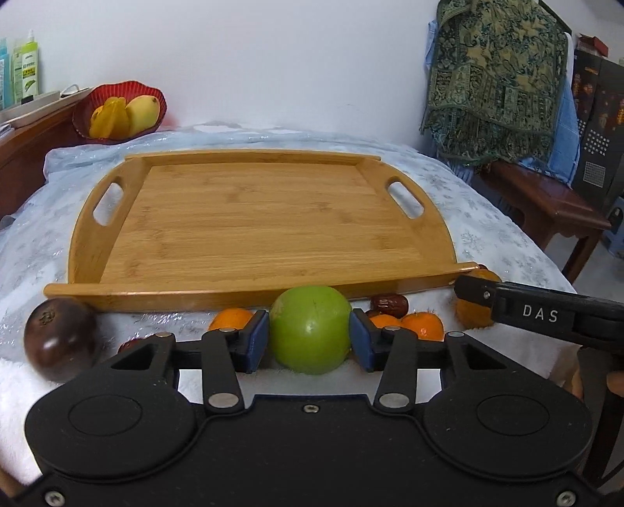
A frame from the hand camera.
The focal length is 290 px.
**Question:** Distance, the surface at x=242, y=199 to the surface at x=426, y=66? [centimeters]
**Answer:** 72.2 centimeters

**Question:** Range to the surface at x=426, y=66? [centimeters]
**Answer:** 68.2 centimeters

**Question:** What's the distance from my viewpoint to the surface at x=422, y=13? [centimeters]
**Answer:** 57.5 centimeters

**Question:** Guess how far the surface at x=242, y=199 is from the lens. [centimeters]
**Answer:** 31.5 centimeters

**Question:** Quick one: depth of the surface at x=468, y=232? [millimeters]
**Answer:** 357 millimeters

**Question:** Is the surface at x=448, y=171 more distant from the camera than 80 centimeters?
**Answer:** no

